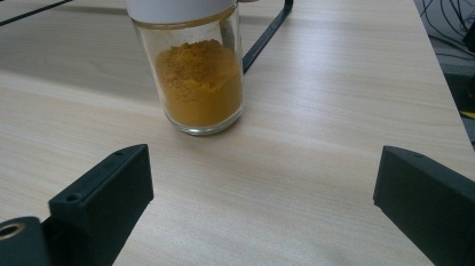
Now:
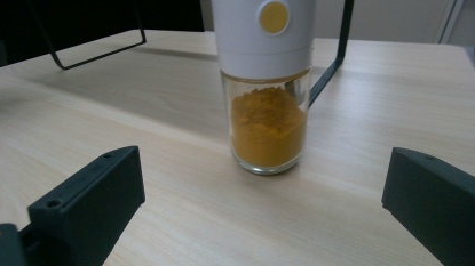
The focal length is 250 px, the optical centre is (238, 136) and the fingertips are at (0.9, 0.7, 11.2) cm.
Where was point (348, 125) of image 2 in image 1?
[294, 75]
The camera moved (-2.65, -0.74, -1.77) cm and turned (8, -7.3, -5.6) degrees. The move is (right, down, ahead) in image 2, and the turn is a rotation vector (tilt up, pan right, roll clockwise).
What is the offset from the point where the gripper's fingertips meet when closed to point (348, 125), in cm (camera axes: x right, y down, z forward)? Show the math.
Same point in image 1: (294, 75)
Lens distortion: small
Without the rotation = (294, 75) rotated by (-8, 7.3, 5.6) degrees = (331, 117)
Parallax in x = 331 - 348 = -17 px
Pixels from centre = 331 - 238 = 93 px
Depth = (focal length * move right - pixels from centre * move ahead) / parallax = (250 * (-2.65) - 93 * (-1.77)) / (-17) = (-662.5 - (-164.61)) / (-17) = -497.89 / (-17) = 29.3 cm
Right of the camera = (x - centre x) * depth / focal length = (348 - 238) * 29.3 / 250 = 12.9 cm
Down from the camera = (y - centre y) * depth / focal length = (125 - 136) * 29.3 / 250 = -1.3 cm
From the fingertips = (right, down, depth) - fingertips = (12.9, -1.3, 29.3) - (0.9, 0.7, 11.2) = (12.0, -2.0, 18.1) cm
Between the fingers? no
